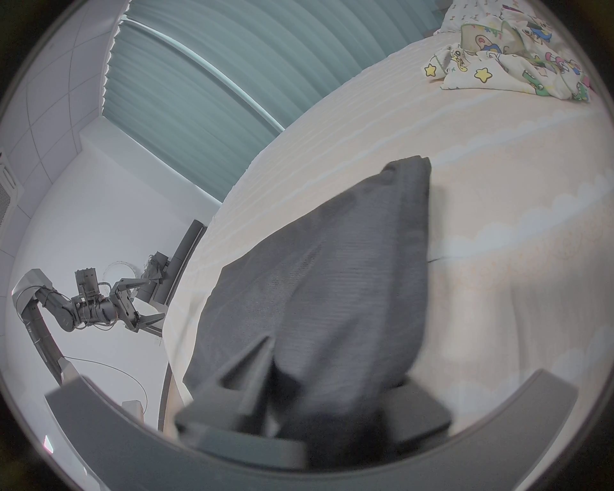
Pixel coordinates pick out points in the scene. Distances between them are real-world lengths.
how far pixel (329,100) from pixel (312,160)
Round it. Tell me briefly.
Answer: From pixel (329,100) to pixel (312,160) it is 63cm.
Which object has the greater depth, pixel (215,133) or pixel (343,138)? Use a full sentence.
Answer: Checking pixel (215,133) against pixel (343,138), the farther from the camera turns out to be pixel (215,133).
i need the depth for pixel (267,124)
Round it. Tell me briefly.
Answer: The depth of pixel (267,124) is 132cm.
